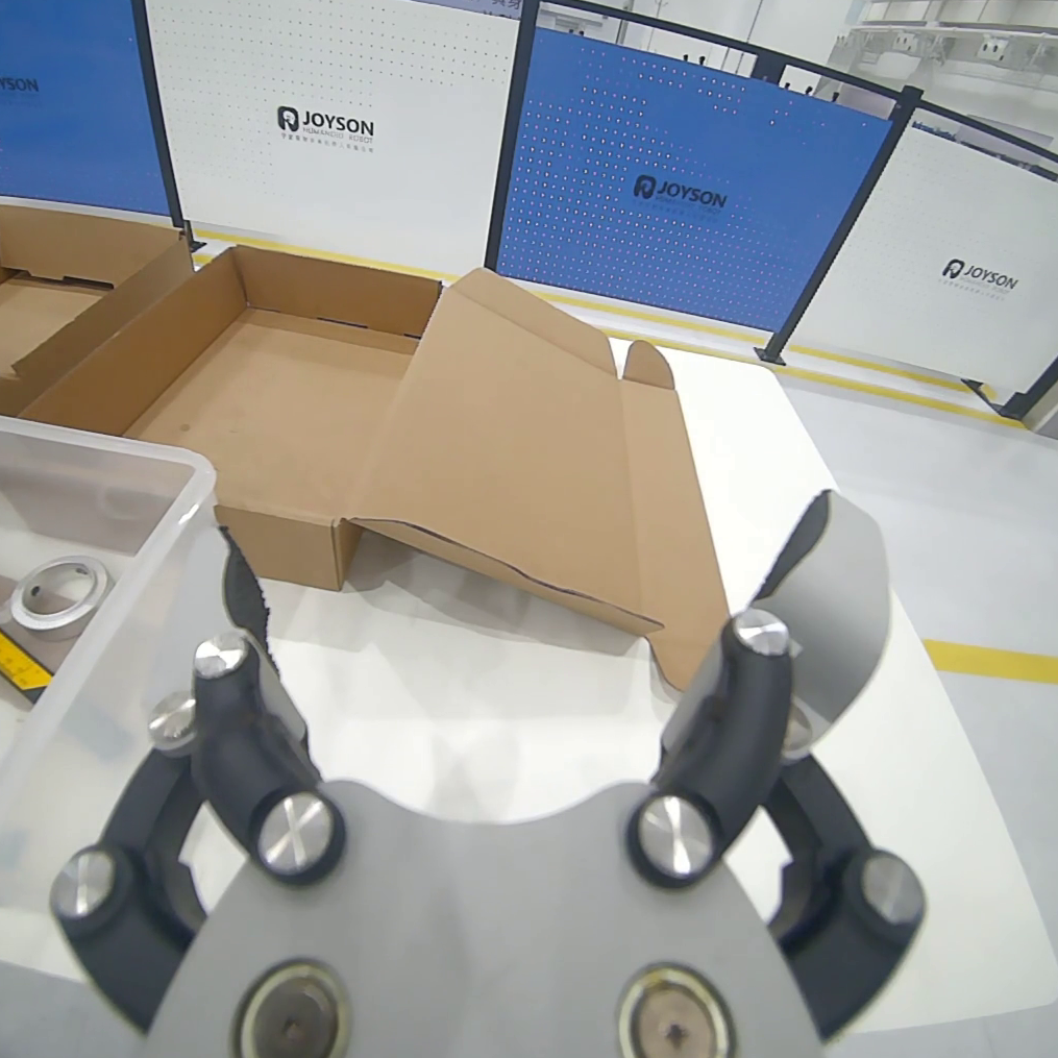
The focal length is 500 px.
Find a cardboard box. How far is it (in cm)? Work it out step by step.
Pixel: (494, 445)
Endpoints: (97, 350), (704, 511)
Apparent span = √((704 − 97)² + (511 − 350)²) = 628 px
Actual span ≈ 48.0 cm
Distance from the camera = focal length × actual span ÷ apparent span = 500 × 48.0 ÷ 628 = 38.2 cm
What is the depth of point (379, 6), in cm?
172.4
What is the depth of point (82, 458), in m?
0.246
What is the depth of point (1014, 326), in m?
2.228
